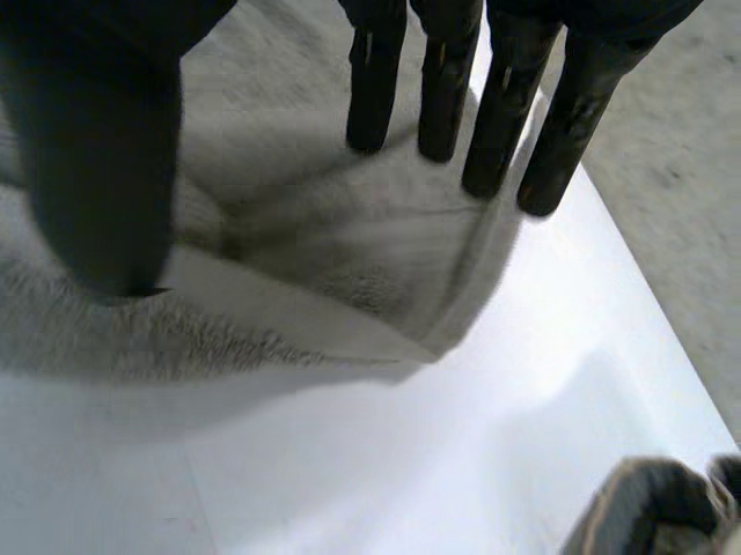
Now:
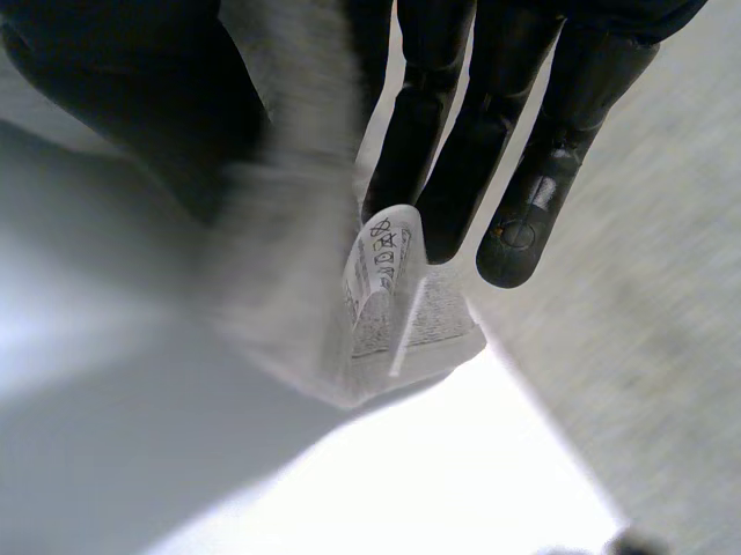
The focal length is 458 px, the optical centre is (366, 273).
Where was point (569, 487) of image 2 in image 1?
[697, 422]
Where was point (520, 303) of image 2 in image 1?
[685, 232]
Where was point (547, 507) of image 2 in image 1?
[663, 427]
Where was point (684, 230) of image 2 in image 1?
out of view
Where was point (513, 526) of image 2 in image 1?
[620, 428]
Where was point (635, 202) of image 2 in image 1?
out of view
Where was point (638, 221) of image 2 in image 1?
out of view
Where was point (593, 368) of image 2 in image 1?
out of view
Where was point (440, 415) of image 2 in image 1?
[567, 317]
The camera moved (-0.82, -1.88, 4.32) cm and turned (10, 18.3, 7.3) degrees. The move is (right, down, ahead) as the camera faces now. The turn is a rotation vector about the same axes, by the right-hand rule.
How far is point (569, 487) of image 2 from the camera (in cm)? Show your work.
In image 1: (697, 422)
Lens distortion: small
Corrected for the turn = (697, 422) rotated by (-10, -18.3, -7.3) degrees = (542, 452)
Shift in y = 452 − 487 = -35 px
Pixels from centre = 452 − 273 = 179 px
Depth = (focal length × move down − pixels from centre × move ahead) / shift = (458 × (-1.88) − 179 × 4.32) / (-35) = (-861.04 − 773.28) / (-35) = -1634.32 / (-35) = 46.7 cm
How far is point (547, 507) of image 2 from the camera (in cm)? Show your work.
In image 1: (663, 427)
Lens distortion: small
Corrected for the turn = (663, 427) rotated by (-10, -18.3, -7.3) degrees = (517, 464)
Shift in y = 464 − 507 = -43 px
Pixels from centre = 464 − 273 = 191 px
Depth = (focal length × move down − pixels from centre × move ahead) / shift = (458 × (-1.88) − 191 × 4.32) / (-43) = (-861.04 − 825.12) / (-43) = -1686.16 / (-43) = 39.2 cm
